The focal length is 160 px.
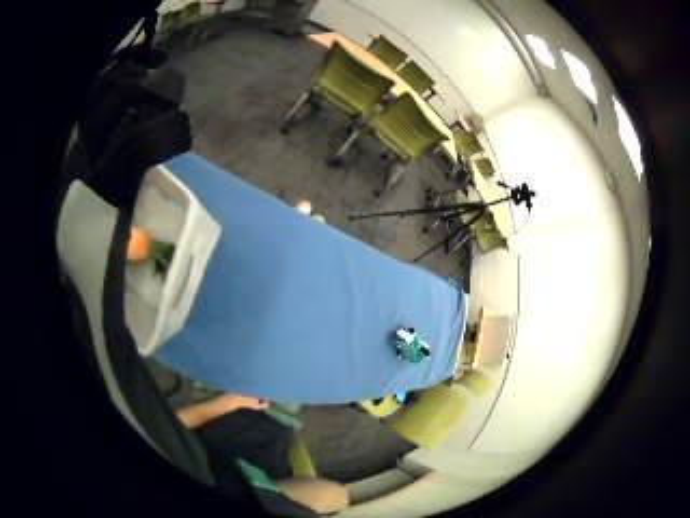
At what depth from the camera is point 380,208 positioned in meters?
1.623

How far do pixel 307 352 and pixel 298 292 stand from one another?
0.489ft

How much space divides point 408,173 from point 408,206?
0.571 m

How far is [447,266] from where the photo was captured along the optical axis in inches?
85.28

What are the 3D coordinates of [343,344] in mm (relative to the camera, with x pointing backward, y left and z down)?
(-395, 17, 253)

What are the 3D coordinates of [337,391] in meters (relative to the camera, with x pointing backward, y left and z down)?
(-0.357, 0.036, 0.397)

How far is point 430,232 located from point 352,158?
1335mm

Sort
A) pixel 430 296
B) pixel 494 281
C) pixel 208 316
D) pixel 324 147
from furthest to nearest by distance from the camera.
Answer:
pixel 494 281 → pixel 324 147 → pixel 430 296 → pixel 208 316

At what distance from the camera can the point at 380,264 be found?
51.0cm

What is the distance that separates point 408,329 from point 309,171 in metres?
1.309

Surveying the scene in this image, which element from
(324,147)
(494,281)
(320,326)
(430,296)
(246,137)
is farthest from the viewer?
(494,281)

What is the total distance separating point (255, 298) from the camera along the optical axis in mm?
297

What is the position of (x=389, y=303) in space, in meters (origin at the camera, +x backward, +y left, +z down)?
(-0.510, -0.127, 0.177)

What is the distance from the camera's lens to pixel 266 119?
111.0cm

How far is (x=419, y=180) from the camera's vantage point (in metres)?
2.178

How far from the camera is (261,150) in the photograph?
1058mm

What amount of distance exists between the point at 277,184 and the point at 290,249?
38.10 inches

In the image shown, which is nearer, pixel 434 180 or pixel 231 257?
pixel 231 257

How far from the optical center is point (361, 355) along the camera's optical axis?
42.0 centimetres

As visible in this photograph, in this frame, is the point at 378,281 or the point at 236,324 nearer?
the point at 236,324

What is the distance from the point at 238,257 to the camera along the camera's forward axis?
0.966ft

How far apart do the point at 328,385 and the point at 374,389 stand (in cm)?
18.8

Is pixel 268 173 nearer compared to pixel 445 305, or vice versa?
pixel 445 305
